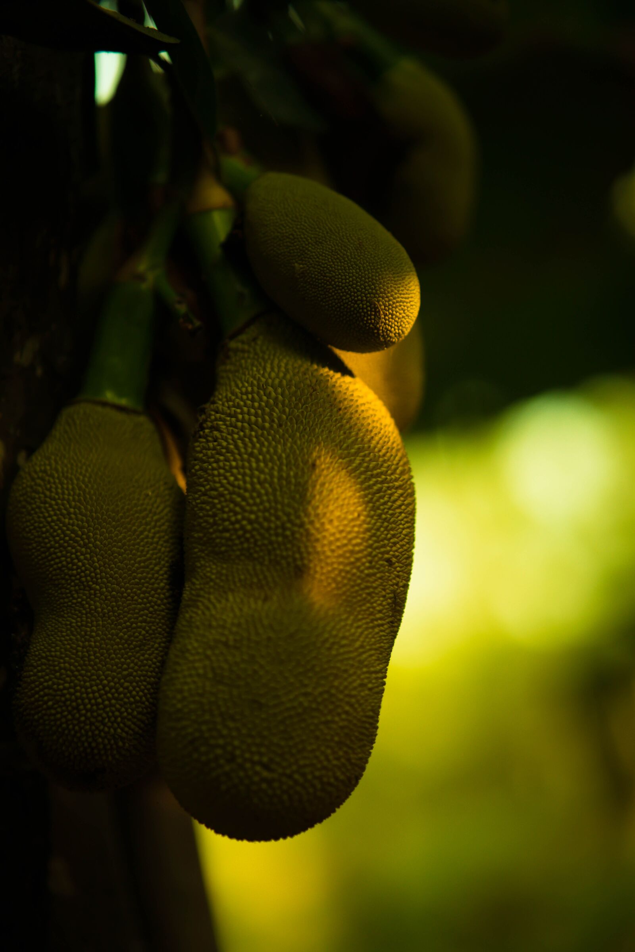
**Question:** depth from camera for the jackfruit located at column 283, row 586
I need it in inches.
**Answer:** 20.9 inches

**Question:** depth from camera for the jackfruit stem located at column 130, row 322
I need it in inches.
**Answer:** 26.0 inches

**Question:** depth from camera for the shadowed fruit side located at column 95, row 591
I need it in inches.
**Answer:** 22.2 inches

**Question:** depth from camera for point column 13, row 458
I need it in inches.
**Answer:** 24.7 inches

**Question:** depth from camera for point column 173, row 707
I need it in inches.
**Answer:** 20.1 inches

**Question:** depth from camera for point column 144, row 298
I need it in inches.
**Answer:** 26.2 inches

